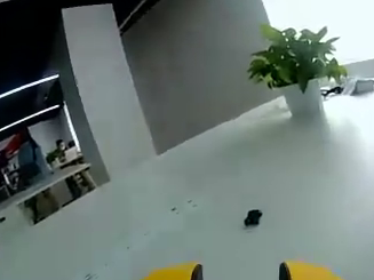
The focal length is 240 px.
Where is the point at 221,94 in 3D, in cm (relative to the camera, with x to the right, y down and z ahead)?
(37.0, -50.6, 263.7)

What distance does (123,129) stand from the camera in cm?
263.7

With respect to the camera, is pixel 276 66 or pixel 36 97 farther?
pixel 36 97

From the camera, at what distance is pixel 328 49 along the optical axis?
719mm

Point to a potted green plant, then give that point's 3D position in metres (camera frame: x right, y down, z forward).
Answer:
[296,66], at (0.367, -0.262, 0.747)

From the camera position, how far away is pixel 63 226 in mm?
607

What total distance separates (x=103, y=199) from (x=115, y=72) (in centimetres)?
216.1

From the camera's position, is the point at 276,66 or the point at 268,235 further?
the point at 276,66

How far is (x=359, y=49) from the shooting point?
1.61 meters

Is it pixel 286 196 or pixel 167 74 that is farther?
pixel 167 74

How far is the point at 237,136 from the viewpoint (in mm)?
905

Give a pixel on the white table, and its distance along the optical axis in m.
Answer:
(371, 208), 0.220 m

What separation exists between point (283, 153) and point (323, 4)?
1.95 metres

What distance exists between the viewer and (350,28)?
5.229 ft

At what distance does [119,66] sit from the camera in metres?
2.63

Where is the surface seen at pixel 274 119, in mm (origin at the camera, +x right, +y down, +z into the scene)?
(363, -89, 975)

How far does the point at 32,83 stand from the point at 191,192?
4609mm

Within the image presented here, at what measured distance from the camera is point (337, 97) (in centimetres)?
95.5

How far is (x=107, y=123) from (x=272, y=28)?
6.797 feet
